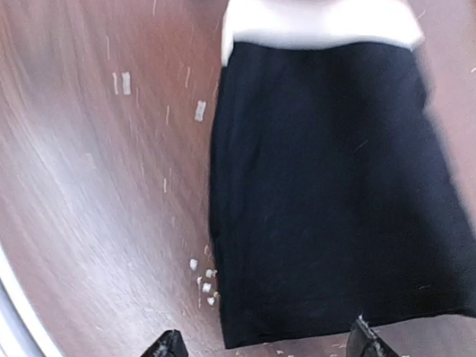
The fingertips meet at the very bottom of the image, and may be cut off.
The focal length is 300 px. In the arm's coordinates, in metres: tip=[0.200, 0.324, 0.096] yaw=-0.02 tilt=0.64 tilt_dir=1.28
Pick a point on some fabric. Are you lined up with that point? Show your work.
Fabric: at (340, 223)
Where the gripper would land if lowered vertically: (243, 305)
Offset right in the image: about 0.059 m
Offset up in the image: about 0.046 m
Image right, in the arm's axes = (cos(yaw), sin(yaw)) = (cos(-0.02), sin(-0.02)) = (1.000, -0.020)
Image up, in the arm's axes = (-sin(yaw), cos(yaw)) = (0.020, 1.000)
Move = offset right * image right + offset up * image up = 0.059 * (1.000, -0.020) + 0.046 * (0.020, 1.000) = (0.060, 0.045) m
Goal = tip + move = (0.200, 0.324) + (0.060, 0.045) = (0.260, 0.369) m
Length of the move = sqrt(0.060^2 + 0.045^2) = 0.075 m
Lined up (within 0.02 m)? 0.075 >= 0.02, so no
